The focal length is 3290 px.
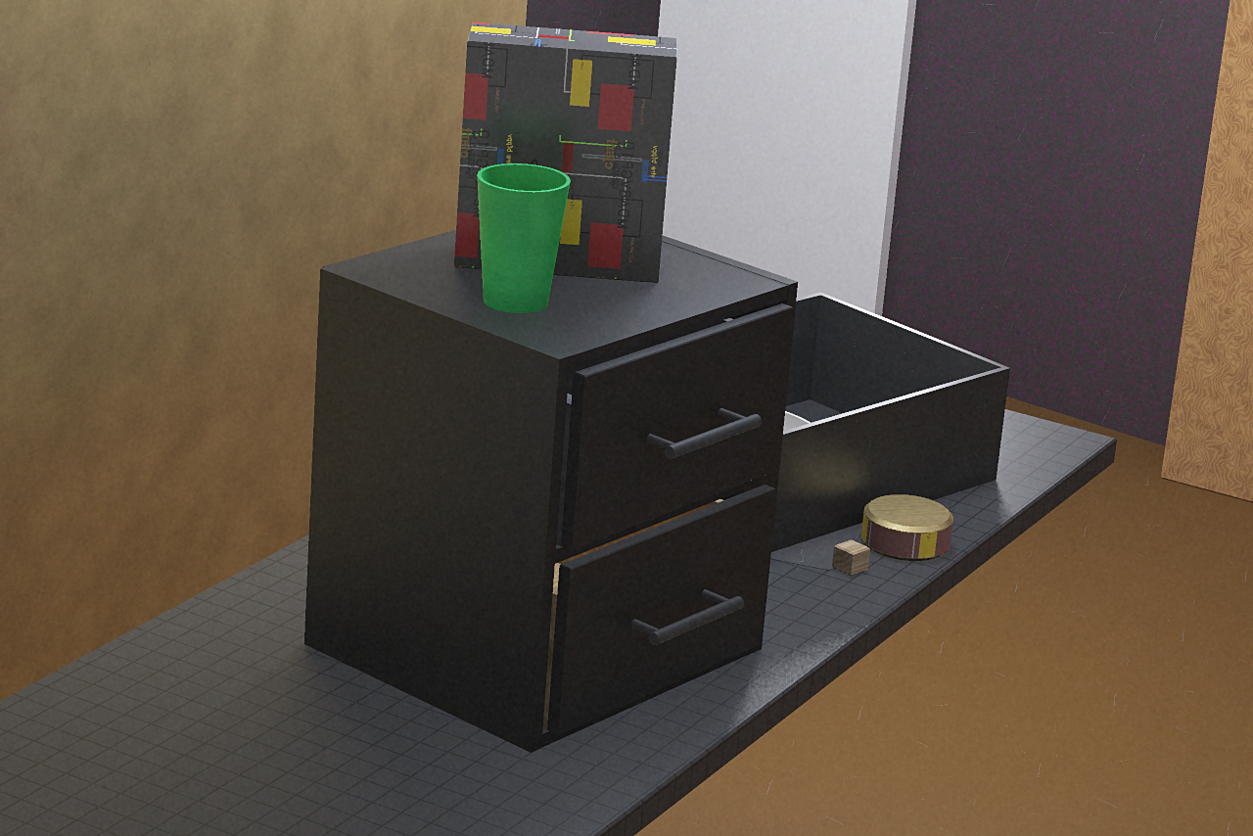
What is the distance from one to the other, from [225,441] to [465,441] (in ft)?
2.49

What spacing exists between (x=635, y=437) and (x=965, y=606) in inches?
93.46

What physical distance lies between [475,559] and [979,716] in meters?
2.05

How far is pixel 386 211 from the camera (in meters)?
3.51

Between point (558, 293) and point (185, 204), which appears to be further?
point (185, 204)

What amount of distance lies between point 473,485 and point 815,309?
0.86 m

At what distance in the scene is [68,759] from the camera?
8.561ft

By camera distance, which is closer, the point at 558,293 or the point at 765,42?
the point at 558,293

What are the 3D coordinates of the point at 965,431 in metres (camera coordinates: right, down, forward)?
(0.334, 0.013, 3.244)

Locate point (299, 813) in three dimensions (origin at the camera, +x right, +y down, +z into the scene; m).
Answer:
(-0.254, 0.307, 2.554)

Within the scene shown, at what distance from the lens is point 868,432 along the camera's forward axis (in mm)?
3137

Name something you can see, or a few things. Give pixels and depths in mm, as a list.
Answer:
- cup [520,233]: 2614 mm
- box [577,132]: 2694 mm

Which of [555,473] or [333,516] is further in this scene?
[333,516]

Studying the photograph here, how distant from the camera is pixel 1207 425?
17.757ft

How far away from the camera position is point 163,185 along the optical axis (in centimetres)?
314.7

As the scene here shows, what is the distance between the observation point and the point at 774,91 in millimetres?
5531

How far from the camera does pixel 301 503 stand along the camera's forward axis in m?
3.51

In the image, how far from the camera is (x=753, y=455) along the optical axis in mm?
2775
